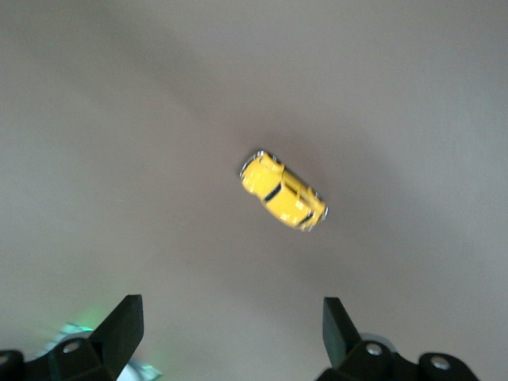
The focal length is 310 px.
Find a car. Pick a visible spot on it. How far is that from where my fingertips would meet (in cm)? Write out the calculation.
Where the fingertips would meet: at (235, 303), depth ≈ 16.4 cm
Car: at (294, 202), depth ≈ 33.6 cm
Ahead = object depth − fingertip depth = 33.6 − 16.4 = 17.2 cm
Right of the fingertips ≈ 5.2 cm
Down from the fingertips ≈ -4.8 cm
Total distance = √(ahead² + right² + down²) = √(17.2² + 5.2² + (-4.8)²) = 18.6 cm
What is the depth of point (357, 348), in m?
0.107
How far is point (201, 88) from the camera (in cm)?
32.5
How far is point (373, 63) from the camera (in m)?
0.295
